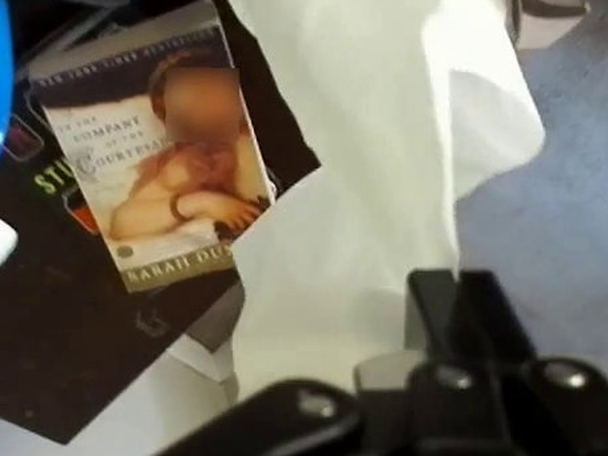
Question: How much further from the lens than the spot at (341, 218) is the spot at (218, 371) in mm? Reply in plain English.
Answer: It's 1737 millimeters deeper.

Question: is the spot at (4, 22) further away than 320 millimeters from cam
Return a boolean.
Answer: true

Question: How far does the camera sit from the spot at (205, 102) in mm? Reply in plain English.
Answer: Depth: 677 millimeters.

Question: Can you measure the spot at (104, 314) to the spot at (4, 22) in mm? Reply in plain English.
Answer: About 323 millimeters, straight-line.

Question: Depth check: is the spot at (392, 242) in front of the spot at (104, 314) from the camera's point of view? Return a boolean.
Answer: true

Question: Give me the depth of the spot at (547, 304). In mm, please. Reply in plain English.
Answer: Close to 2202 millimeters.

